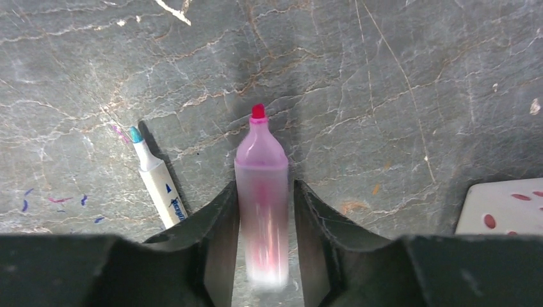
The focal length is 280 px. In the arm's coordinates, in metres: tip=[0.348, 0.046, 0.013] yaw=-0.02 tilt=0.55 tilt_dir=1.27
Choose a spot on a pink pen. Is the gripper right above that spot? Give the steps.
Pink pen: at (260, 163)
Spot straight below the gripper: (267, 185)
Error right in the picture ≈ -0.005 m
Error up in the picture ≈ 0.020 m
Picture right, in the arm's axes = (cos(yaw), sin(yaw)) = (cos(-0.02), sin(-0.02)) = (1.000, -0.020)
Picture up, in the arm's axes = (-sin(yaw), cos(yaw)) = (0.020, 1.000)
Move = error right * picture right + error up * picture up = -0.005 * (1.000, -0.020) + 0.020 * (0.020, 1.000) = (-0.005, 0.020) m
New position = tip + move = (0.348, 0.046) + (-0.005, 0.020) = (0.343, 0.066) m
Distance to move = sqrt((-0.005)^2 + 0.020^2) = 0.021 m
Lined up (within 0.02 m)? 0.021 >= 0.02, so no
